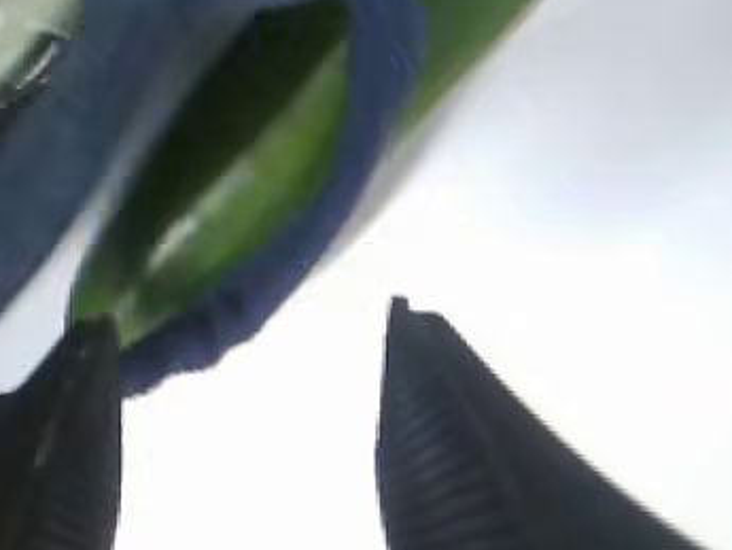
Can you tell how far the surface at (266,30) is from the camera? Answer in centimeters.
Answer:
25.0
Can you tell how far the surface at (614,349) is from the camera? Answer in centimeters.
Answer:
27.7
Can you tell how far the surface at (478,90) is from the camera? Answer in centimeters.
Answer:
27.4
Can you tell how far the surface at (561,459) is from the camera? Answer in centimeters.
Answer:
9.1
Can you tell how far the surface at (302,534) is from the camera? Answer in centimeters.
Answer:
30.2
